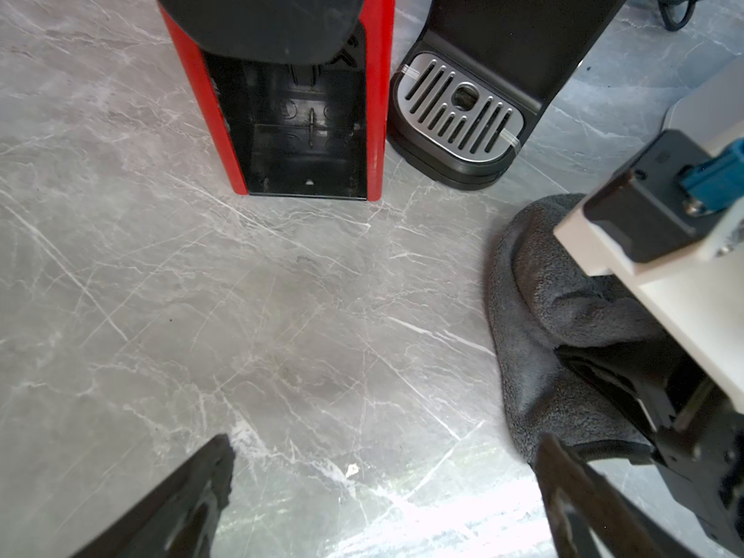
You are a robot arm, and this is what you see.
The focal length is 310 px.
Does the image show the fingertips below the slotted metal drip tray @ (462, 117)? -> Yes.
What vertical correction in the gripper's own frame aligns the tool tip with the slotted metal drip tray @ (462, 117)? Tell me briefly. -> It's 8.0 cm up in the gripper's frame.
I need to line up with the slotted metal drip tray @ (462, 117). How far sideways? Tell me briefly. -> Should be 6.0 cm to the right.
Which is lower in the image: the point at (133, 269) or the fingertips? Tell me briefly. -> The fingertips are lower in the image.
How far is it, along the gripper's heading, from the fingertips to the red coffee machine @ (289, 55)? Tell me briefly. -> 5.4 cm in the pointing direction.
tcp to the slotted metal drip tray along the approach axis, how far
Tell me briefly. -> It's 21.2 cm.
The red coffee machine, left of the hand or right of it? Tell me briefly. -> Easy: left.
